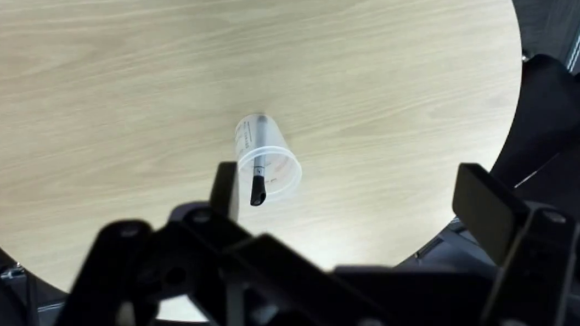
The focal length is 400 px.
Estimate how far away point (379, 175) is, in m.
0.738
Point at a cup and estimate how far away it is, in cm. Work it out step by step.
Pixel: (259, 142)
Edges: (264, 114), (272, 201)
Apparent size = sqrt((272 - 264)^2 + (201 - 114)^2) = 87 px
True size ≈ 12.8 cm
Depth = focal length * true size / apparent size = 400 * 12.8 / 87 = 58.9 cm
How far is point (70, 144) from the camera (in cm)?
58.3
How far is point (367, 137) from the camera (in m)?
0.679
